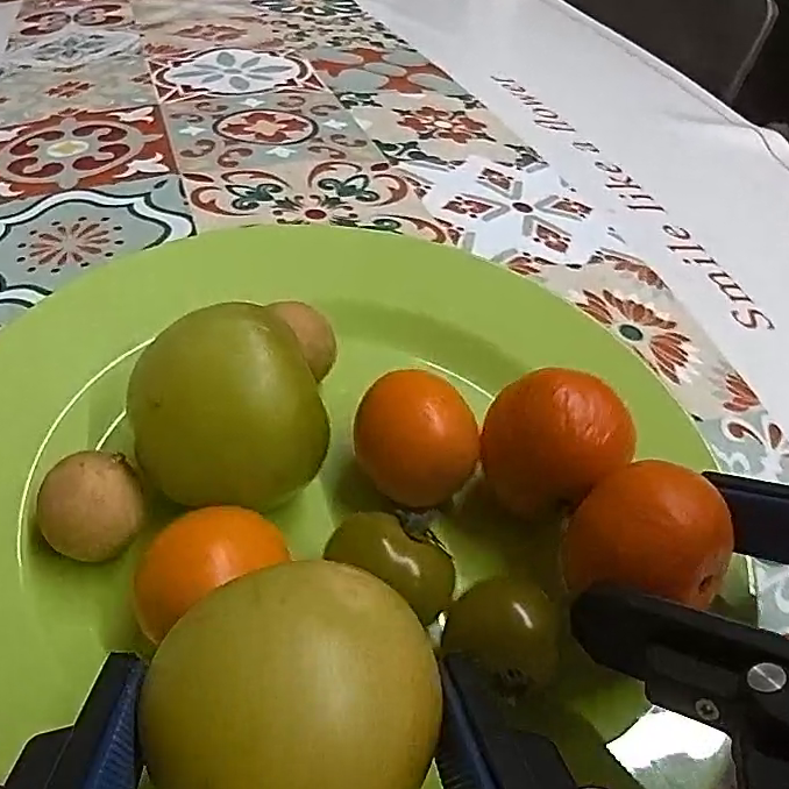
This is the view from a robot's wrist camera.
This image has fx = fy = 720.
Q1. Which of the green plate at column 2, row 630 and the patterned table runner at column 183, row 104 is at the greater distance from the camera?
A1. patterned table runner

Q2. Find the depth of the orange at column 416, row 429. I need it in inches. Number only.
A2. 6.5

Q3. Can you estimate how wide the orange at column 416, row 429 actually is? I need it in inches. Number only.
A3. 1.3

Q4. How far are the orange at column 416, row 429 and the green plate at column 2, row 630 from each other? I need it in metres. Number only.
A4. 0.104

